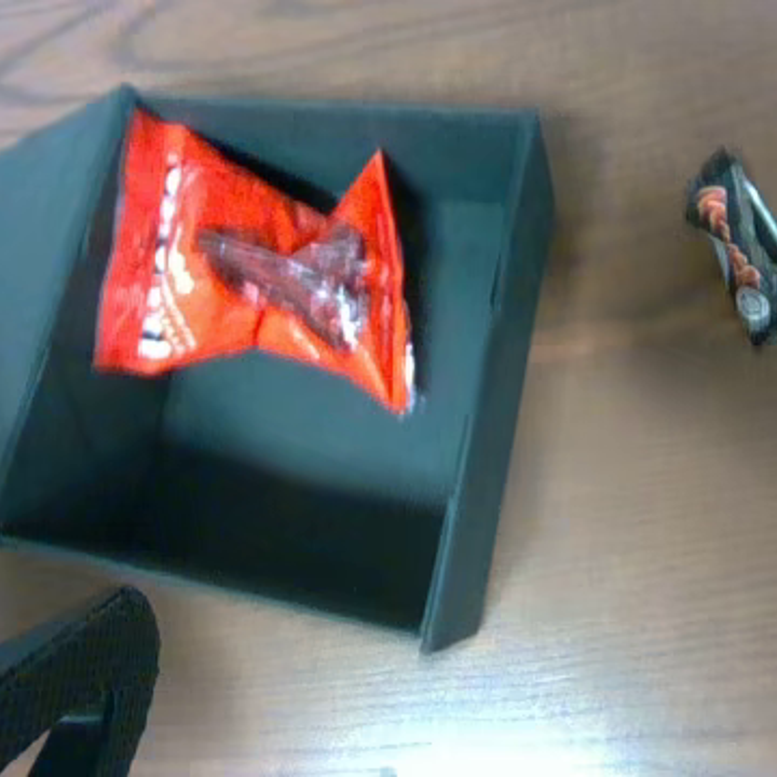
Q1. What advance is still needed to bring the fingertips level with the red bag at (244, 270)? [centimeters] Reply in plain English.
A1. For the fingertips to be even with the red bag at (244, 270), the arm must advance 21.7 centimeters.

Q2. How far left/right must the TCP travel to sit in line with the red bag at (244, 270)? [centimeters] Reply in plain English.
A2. The side-to-side move that centers the gripper on the red bag at (244, 270) is 10.7 centimeters left.

